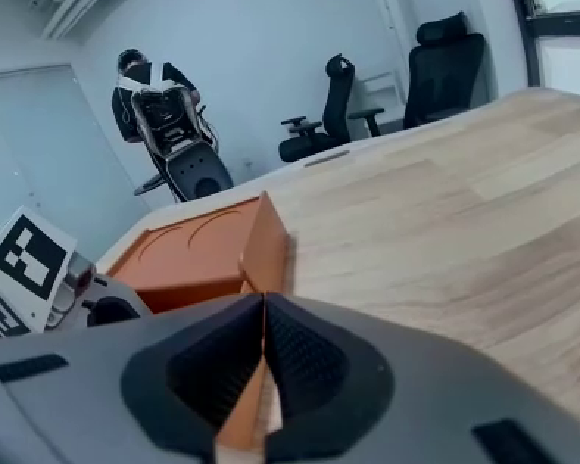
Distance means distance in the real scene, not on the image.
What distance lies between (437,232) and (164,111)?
1280 mm

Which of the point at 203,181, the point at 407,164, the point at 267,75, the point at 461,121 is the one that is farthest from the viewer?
the point at 267,75

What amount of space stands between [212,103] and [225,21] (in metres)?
0.784

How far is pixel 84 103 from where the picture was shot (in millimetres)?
1534

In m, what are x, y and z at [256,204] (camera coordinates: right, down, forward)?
(-0.045, -0.037, 0.298)

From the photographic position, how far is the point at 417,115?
3.662 feet

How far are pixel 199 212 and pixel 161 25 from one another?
2.224m

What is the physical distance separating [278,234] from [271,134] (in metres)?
1.908

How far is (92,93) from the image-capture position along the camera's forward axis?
5.174ft

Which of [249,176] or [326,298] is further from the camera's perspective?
[249,176]

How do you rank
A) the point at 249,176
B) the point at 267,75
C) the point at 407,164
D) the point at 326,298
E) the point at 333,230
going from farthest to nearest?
the point at 249,176 → the point at 267,75 → the point at 407,164 → the point at 333,230 → the point at 326,298

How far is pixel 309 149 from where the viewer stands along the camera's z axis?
1.588 m

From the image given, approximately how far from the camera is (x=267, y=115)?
185.7 cm

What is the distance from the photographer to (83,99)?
151.2 cm

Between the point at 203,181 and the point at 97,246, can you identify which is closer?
the point at 203,181

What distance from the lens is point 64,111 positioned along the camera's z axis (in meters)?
1.329

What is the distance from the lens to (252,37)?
1.429m

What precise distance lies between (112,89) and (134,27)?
0.733m

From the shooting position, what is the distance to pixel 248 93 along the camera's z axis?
68.33 inches

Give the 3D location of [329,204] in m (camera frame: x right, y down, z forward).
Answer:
(0.065, -0.045, 0.368)

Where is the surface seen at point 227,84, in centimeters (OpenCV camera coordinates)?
(-55.9, -133.7, 168.8)

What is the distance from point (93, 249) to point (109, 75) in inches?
74.55

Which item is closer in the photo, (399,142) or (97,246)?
(399,142)
